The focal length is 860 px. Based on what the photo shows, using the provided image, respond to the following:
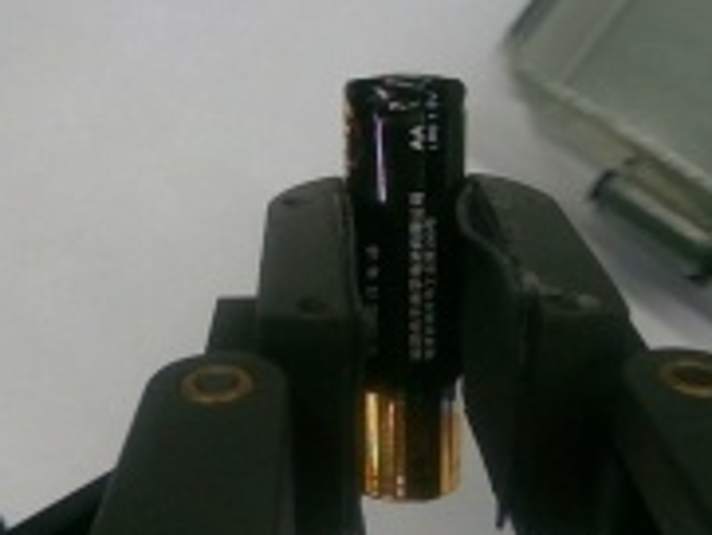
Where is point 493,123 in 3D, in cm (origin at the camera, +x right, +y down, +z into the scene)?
(3.0, -3.2, 18.9)

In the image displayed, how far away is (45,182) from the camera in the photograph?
0.22 meters

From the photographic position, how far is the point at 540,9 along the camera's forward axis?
148mm

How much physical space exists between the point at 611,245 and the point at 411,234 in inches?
3.93

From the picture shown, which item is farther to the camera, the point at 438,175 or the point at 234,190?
the point at 234,190

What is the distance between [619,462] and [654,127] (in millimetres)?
120

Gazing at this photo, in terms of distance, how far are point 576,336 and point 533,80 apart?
8.4cm

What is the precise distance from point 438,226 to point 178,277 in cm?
12.5

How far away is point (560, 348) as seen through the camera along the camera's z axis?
2.96 inches

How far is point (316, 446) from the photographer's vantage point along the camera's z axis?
0.08 m

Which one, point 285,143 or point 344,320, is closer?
point 344,320

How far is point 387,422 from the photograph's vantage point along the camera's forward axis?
9.3cm

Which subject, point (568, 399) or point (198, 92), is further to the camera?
point (198, 92)

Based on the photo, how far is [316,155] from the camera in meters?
0.20

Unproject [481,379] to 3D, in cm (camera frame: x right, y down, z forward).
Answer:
(1.3, 1.1, 8.7)

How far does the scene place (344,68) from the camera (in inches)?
7.93

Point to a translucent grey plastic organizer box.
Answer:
(611, 96)

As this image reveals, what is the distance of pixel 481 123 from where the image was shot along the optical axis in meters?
0.19
